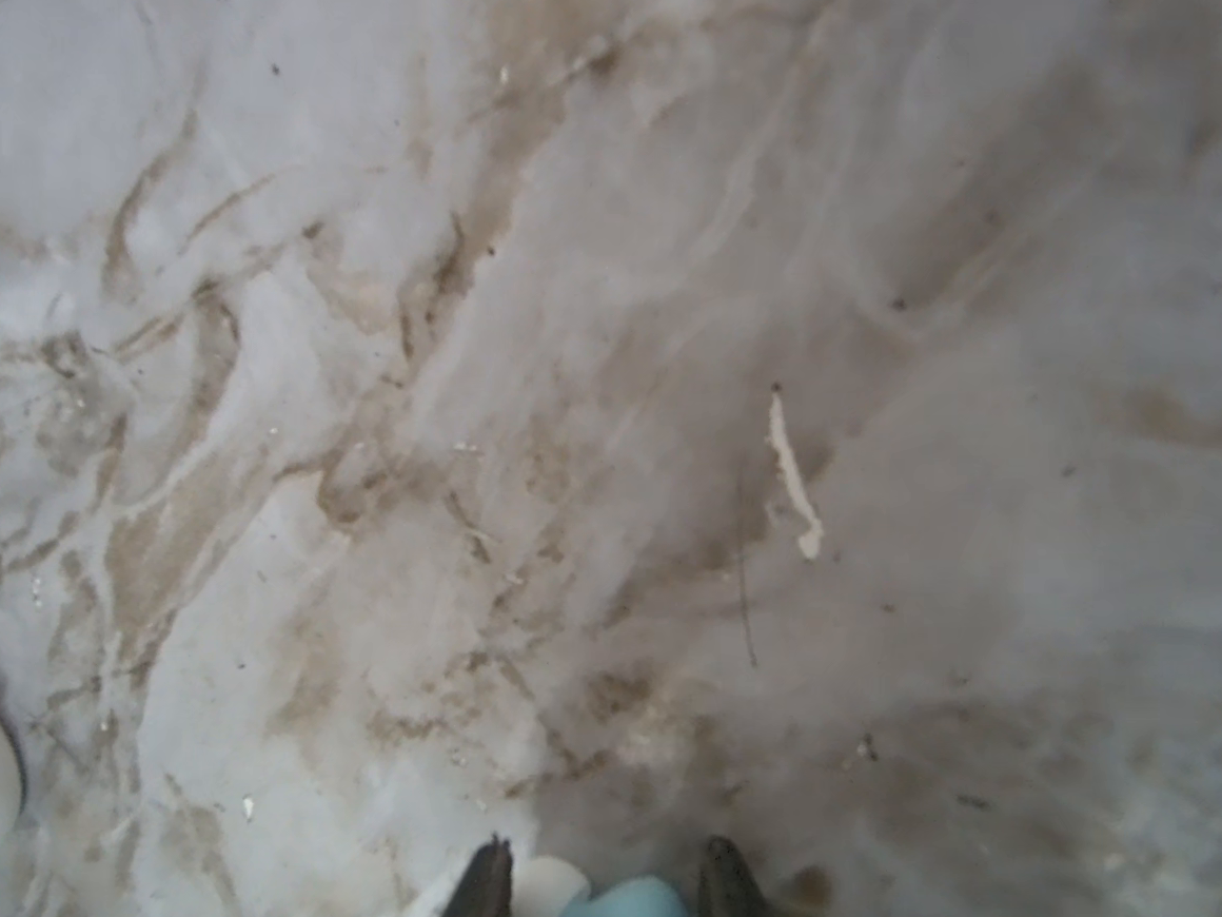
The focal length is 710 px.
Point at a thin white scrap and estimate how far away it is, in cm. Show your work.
Position in the image: (779, 424)
Endpoints: (772, 394), (816, 558)
Size in pixels = √((816 − 772)² + (558 − 394)²) = 170 px
True size ≈ 1.9 cm
Distance from the camera = focal length × true size / size in pixels = 710 × 1.9 / 170 = 7.9 cm
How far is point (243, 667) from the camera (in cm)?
12.1
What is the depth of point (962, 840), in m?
0.08
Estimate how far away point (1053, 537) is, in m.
0.08
